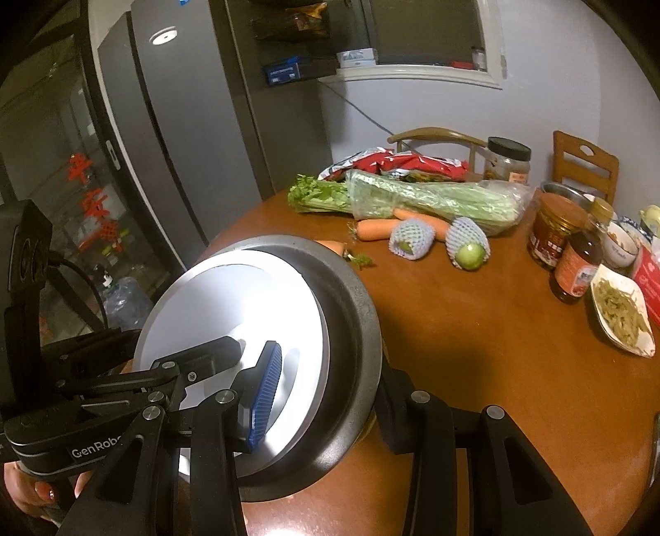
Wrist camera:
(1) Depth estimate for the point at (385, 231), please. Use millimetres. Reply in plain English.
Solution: The camera is separated from the point at (385, 231) by 371 millimetres.
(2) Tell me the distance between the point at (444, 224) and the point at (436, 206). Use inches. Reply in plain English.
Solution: Between the point at (444, 224) and the point at (436, 206), the distance is 1.2 inches.
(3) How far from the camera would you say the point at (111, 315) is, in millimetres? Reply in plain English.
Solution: From where the picture was taken, the point at (111, 315) is about 996 millimetres away.
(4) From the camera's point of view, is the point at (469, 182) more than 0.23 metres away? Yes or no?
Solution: yes
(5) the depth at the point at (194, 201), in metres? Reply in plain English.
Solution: The point at (194, 201) sits 1.039 metres from the camera.
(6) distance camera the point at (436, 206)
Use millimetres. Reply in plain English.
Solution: From the lens, the point at (436, 206) is about 331 millimetres away.
